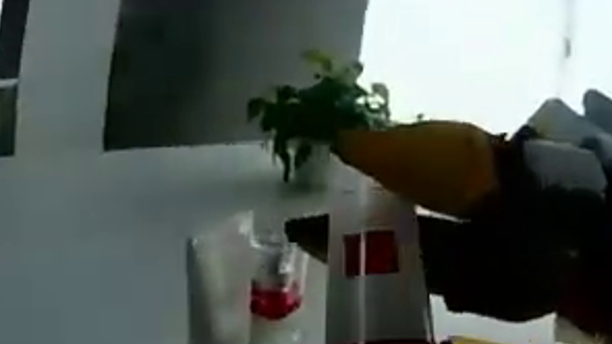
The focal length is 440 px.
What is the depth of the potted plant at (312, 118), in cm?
110.0
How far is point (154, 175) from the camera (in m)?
0.984
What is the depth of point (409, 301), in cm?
10.4
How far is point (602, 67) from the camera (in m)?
2.219
